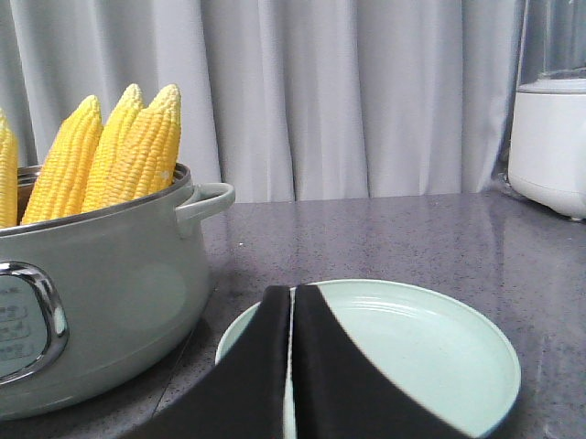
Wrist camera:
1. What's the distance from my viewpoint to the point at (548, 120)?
~23 in
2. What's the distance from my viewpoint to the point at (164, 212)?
~12 in
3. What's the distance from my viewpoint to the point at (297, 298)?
~4 in
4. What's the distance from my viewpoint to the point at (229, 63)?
~29 in
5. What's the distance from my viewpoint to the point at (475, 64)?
~28 in
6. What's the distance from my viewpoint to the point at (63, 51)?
~30 in
